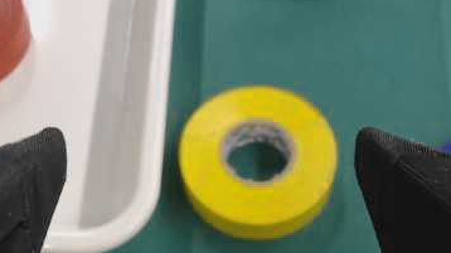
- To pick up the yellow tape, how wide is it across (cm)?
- approximately 7.4 centimeters
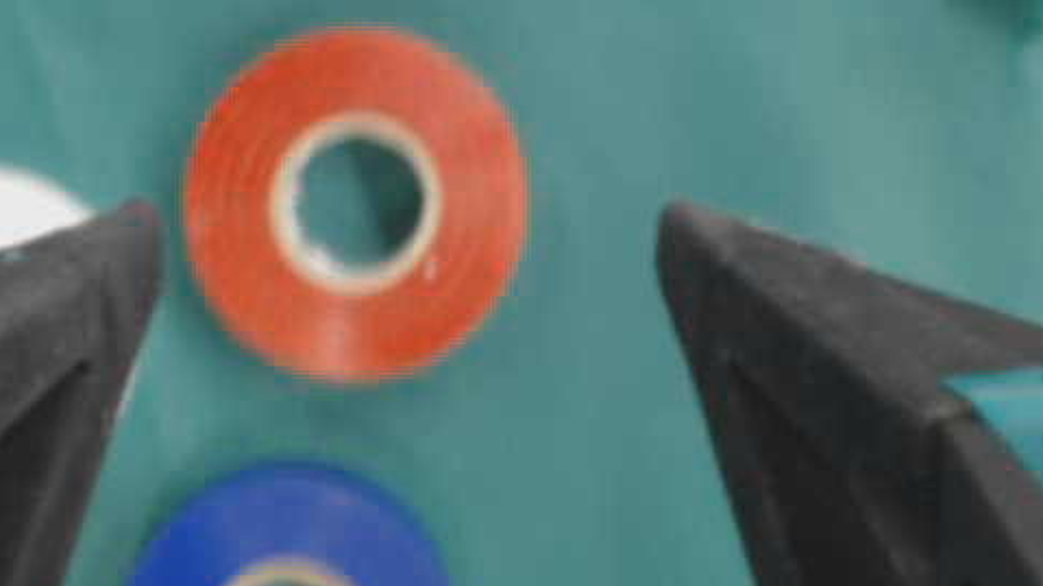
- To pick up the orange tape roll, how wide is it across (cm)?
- approximately 7.5 centimeters
